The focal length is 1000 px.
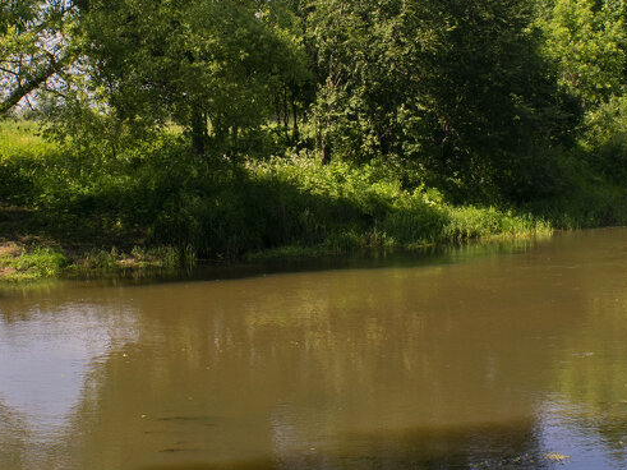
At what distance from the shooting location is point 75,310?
674 inches

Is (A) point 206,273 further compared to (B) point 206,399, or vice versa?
(A) point 206,273

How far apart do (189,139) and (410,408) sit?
649 inches

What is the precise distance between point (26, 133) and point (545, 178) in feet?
51.7

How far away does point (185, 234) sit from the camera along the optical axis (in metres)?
23.5

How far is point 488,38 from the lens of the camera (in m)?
28.9

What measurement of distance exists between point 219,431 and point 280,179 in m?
16.3

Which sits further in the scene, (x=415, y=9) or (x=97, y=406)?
(x=415, y=9)

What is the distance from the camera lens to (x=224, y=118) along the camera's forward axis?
24.2 m

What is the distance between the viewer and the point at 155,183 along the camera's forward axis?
24207 mm

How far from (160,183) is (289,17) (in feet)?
20.0

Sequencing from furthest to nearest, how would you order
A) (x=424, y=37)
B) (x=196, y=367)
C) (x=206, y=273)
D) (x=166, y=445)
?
(x=424, y=37)
(x=206, y=273)
(x=196, y=367)
(x=166, y=445)

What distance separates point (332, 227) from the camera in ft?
83.4

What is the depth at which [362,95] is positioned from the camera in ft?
91.9

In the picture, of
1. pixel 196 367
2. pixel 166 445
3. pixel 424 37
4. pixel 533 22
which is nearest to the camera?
pixel 166 445

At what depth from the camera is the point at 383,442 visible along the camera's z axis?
955 centimetres

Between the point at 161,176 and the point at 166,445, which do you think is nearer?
the point at 166,445

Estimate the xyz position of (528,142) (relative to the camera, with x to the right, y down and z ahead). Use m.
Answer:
(6.27, -2.74, 29.63)

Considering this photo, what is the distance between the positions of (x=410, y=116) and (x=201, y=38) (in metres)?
7.69

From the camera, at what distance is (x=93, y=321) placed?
16126mm

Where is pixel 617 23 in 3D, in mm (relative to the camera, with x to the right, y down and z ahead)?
(11089, -7759, 36826)

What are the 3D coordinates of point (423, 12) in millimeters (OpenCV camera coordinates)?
(3035, -6193, 27597)

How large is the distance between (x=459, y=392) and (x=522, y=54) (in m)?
20.1
